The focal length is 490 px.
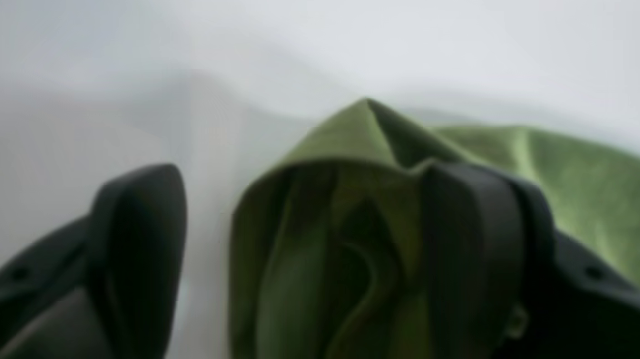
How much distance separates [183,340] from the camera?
5.09 inches

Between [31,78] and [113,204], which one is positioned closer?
[113,204]

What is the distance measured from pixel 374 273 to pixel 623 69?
0.380ft

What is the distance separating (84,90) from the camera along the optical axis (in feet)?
0.401

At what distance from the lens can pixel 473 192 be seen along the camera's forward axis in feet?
0.269

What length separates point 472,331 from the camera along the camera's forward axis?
82 millimetres

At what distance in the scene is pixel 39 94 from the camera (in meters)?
0.119

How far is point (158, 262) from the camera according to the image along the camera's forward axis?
0.095m

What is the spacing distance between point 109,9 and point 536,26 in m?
0.125

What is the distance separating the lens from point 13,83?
0.118 meters

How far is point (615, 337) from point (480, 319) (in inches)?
0.79

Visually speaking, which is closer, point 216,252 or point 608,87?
point 216,252

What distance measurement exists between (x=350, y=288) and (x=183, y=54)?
74 mm

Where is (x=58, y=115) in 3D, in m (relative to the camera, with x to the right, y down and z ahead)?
(-0.063, -0.015, 0.120)

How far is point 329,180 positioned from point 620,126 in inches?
4.35

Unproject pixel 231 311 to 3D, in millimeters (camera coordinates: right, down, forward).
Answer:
(-23, 35, 127)

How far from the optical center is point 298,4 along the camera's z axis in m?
0.137

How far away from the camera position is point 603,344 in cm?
6.7

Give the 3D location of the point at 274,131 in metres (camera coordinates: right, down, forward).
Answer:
(-0.012, -0.013, 0.135)

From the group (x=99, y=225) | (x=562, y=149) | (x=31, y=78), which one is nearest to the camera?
(x=99, y=225)

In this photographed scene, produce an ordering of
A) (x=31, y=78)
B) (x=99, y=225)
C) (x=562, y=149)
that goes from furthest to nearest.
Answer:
(x=562, y=149) > (x=31, y=78) > (x=99, y=225)

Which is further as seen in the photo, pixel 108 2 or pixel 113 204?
pixel 108 2

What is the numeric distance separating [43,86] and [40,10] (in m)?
0.018
